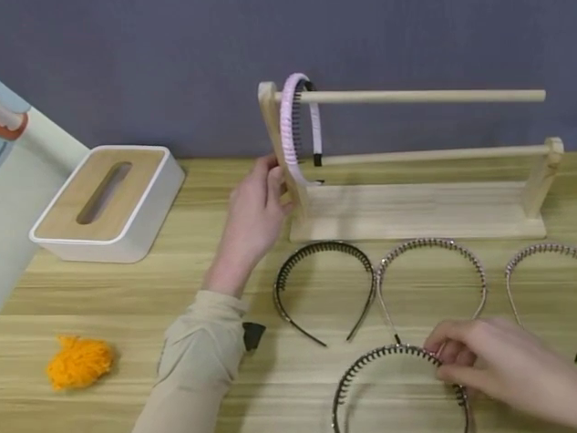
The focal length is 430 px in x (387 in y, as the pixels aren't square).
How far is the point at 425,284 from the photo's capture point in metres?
0.497

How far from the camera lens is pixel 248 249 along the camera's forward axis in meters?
0.429

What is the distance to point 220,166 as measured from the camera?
2.290 feet

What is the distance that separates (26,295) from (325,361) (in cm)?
39.0

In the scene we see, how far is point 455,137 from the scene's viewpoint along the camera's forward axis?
587 mm

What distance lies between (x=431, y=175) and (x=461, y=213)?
0.083 metres

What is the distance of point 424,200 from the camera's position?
0.569 metres

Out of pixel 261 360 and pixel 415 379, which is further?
pixel 261 360

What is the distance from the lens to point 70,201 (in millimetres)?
631

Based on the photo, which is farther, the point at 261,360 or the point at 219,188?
the point at 219,188

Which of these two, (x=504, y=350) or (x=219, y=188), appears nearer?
(x=504, y=350)

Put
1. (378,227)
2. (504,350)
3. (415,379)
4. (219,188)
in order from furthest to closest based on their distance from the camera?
(219,188)
(378,227)
(415,379)
(504,350)

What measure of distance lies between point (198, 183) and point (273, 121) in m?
0.307

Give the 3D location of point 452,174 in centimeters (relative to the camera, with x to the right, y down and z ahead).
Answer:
(23.5, -6.6, 58.2)

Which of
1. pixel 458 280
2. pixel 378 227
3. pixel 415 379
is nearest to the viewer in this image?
pixel 415 379

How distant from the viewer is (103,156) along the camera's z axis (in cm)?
67.9

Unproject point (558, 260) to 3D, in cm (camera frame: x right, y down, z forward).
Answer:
(32.7, 6.3, 47.3)

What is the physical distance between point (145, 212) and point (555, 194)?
55.8 centimetres

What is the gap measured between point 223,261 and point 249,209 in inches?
2.38

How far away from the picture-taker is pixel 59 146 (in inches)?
26.94

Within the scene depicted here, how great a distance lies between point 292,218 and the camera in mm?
591

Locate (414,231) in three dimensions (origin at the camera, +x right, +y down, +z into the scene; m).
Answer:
(0.164, 0.023, 0.543)

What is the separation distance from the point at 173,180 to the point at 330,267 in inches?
10.96
